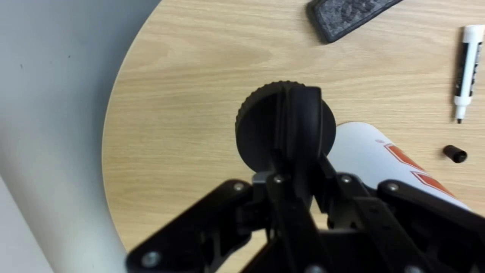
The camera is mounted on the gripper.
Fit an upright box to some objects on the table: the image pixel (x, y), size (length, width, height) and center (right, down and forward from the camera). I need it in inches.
- black marker cap: [457, 155], [0.7, 0.5, 1.3], [11.0, 0.8, 14.5] in

